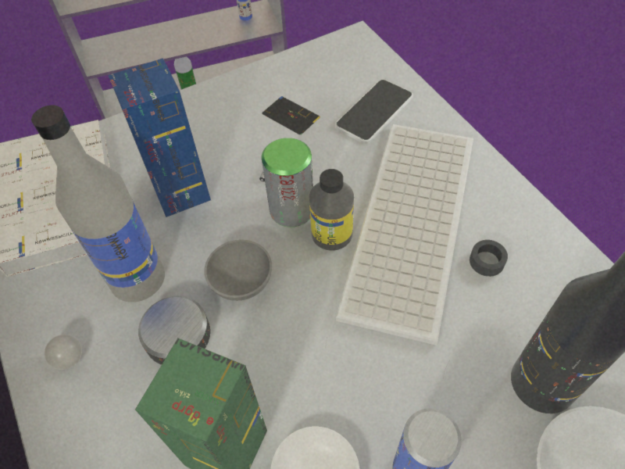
The photo places the box seen at <204, 409> at a depth of 19.0 inches.
The segment joining the can seen at <172, 326> and the bottle seen at <331, 211> has a length of 9.7 inches.
The z-distance from the camera to the bottle seen at <331, 211> is 29.0 inches.
The camera is separated from the can seen at <172, 326> by 27.9 inches.
Relative to the camera, the surface at <160, 430> sits at a depth of 20.4 inches.
The camera's distance to the surface at <449, 80> comes out to 88.5 inches.
The surface at <233, 44> is at a depth of 80.2 inches.
